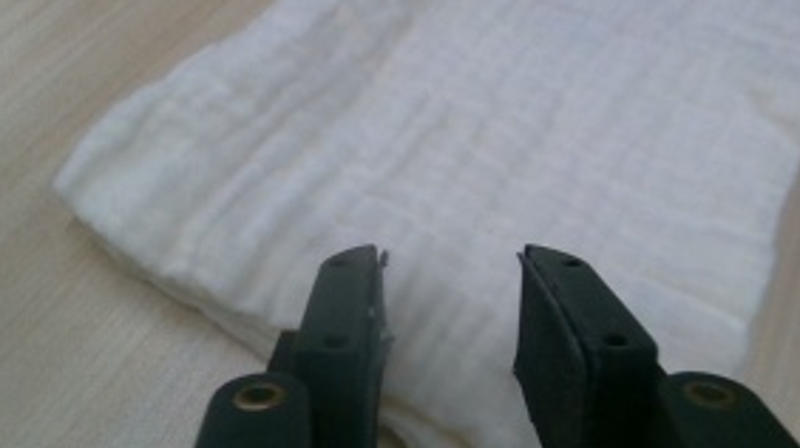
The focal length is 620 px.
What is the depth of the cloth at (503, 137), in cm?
15.5
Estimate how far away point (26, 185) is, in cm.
13.0
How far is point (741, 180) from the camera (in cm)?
16.6
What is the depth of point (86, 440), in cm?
11.1
